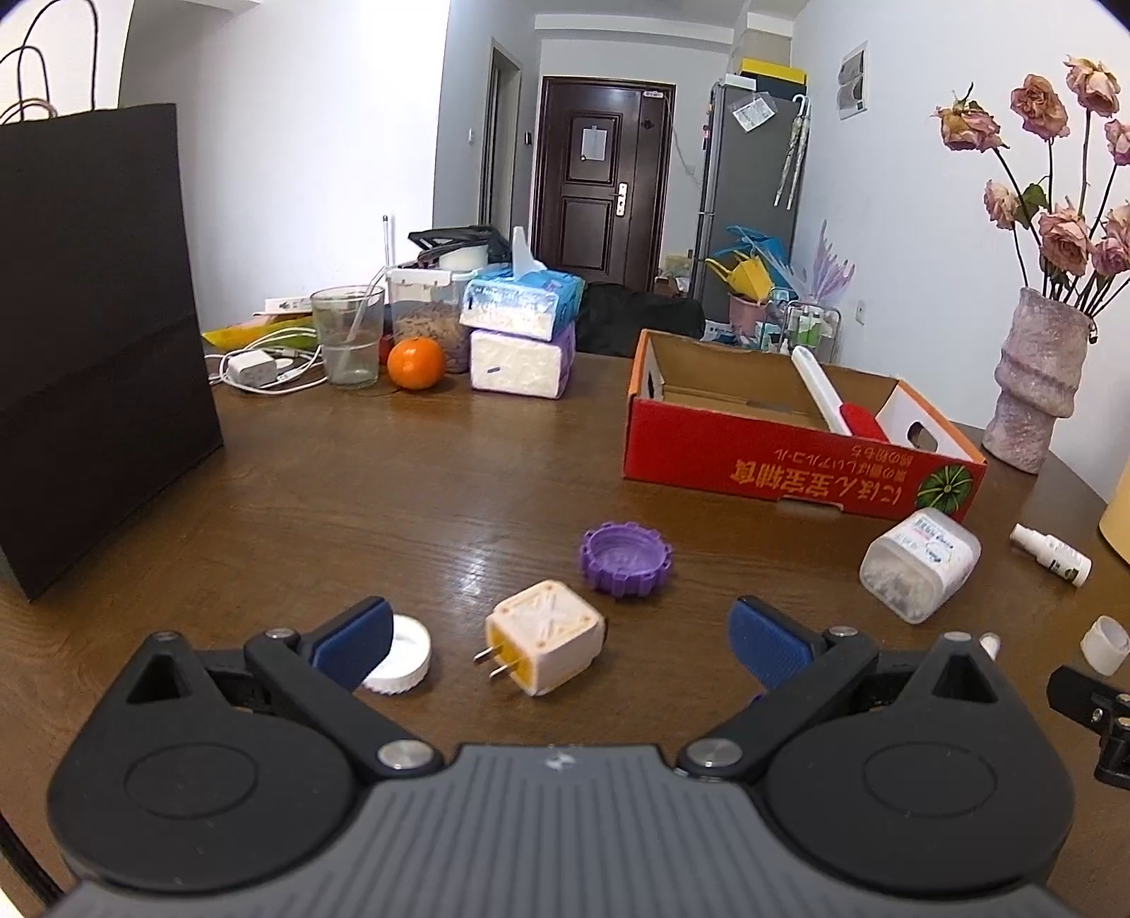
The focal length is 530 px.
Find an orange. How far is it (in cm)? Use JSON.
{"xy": [417, 364], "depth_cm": 54.4}
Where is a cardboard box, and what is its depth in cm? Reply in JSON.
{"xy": [715, 419], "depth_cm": 38.4}
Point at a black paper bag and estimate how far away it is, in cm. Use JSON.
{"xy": [111, 390], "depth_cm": 28.9}
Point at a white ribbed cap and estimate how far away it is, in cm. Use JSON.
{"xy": [402, 671], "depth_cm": 22.8}
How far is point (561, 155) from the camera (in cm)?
419.1
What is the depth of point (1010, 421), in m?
0.529
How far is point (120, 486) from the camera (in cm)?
30.8
